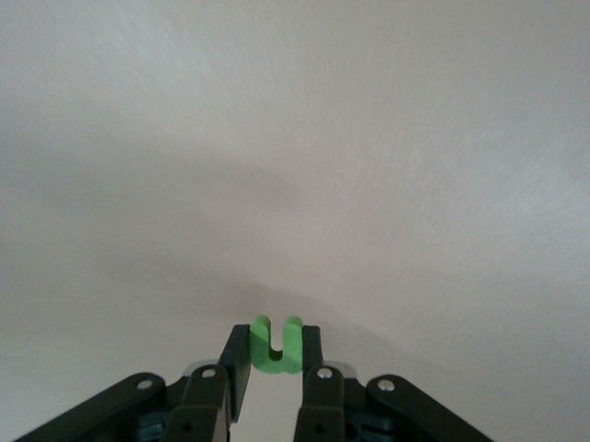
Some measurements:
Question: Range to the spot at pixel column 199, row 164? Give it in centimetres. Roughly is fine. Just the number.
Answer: 20

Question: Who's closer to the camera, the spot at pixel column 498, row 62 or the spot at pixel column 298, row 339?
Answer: spot at pixel column 298, row 339

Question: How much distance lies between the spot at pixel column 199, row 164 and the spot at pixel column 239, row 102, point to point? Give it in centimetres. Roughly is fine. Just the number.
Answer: 4

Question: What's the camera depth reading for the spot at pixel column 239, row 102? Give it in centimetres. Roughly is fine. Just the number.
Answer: 19

